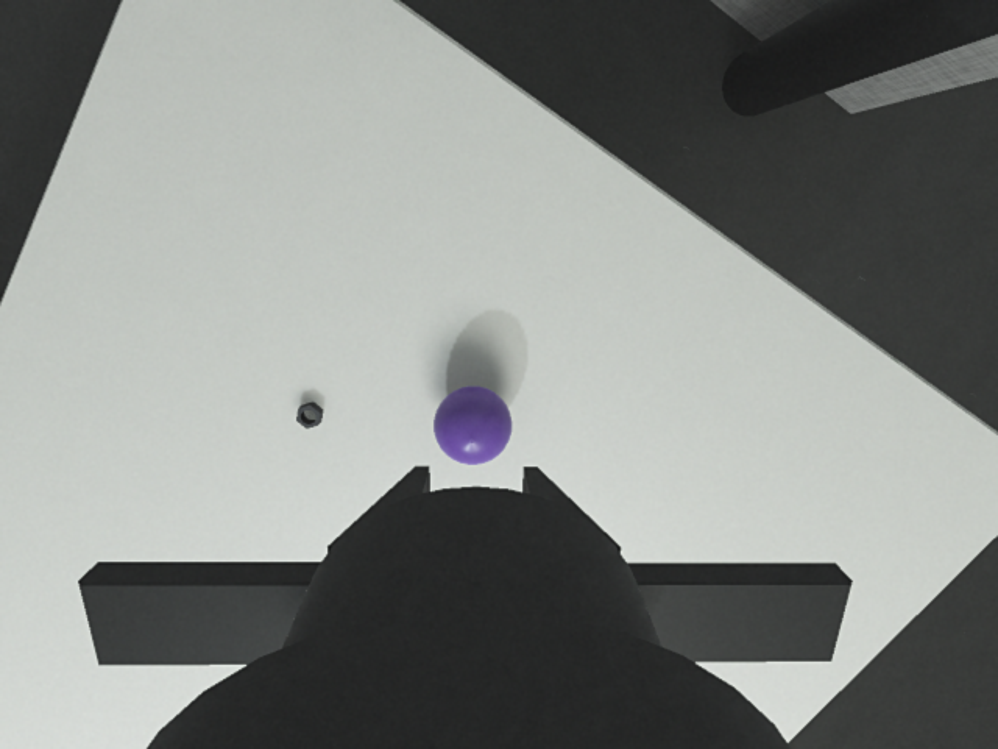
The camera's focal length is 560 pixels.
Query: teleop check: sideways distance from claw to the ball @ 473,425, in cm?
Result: left: 0.3
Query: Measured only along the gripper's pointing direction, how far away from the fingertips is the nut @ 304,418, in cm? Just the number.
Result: 17.8
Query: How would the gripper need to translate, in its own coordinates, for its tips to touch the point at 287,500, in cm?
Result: left: 11.7, down: 10.8 and forward: 17.9
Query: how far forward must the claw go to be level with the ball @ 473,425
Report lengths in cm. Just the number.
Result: 13.8
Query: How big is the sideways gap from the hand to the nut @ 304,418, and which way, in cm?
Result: left: 10.0
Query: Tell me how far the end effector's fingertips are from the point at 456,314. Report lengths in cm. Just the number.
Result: 18.1
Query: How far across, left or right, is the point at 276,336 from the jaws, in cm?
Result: left: 11.2
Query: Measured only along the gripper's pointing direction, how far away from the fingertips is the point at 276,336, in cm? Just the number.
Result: 18.2
